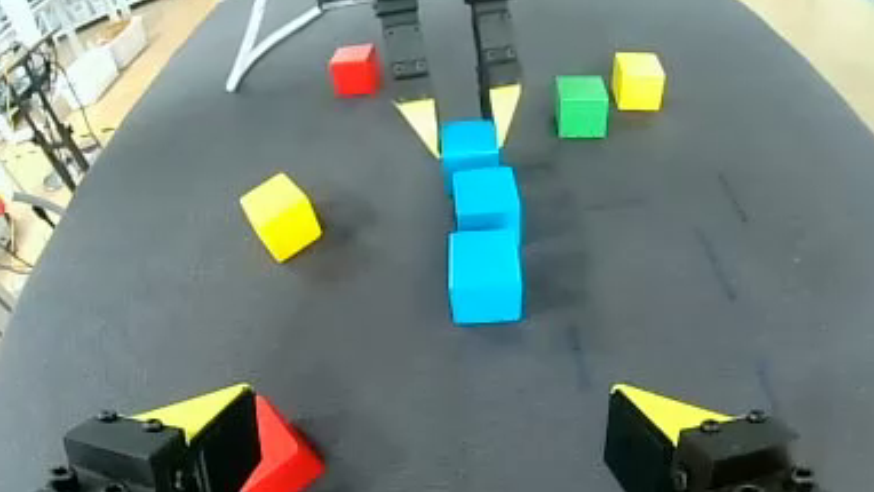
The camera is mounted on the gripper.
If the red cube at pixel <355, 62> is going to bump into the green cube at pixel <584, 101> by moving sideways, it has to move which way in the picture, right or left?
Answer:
right
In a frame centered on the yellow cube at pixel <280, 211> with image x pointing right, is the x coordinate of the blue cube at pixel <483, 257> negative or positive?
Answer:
positive
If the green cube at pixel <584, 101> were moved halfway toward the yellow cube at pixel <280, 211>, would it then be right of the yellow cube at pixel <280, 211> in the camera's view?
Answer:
yes
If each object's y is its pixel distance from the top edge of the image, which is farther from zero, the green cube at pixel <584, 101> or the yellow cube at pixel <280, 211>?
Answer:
the yellow cube
